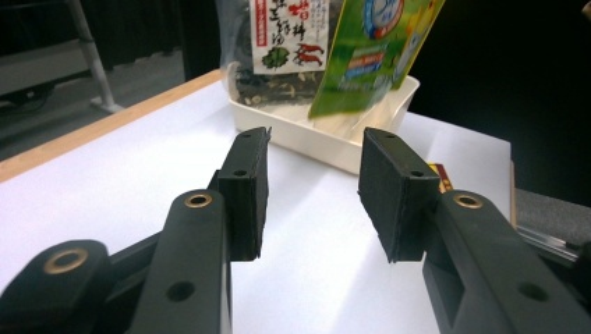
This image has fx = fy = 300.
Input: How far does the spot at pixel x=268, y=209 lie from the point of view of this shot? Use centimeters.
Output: Around 33.2 cm.
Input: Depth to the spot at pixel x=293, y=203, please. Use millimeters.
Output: About 341 mm from the camera.
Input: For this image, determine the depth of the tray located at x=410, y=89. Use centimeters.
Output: Estimated at 41.0 cm.
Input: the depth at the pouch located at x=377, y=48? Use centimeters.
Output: About 20.3 cm.
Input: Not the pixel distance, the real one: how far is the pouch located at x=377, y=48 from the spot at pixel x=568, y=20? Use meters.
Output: That's roughly 0.768 m.
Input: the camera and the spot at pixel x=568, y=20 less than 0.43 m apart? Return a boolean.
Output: false
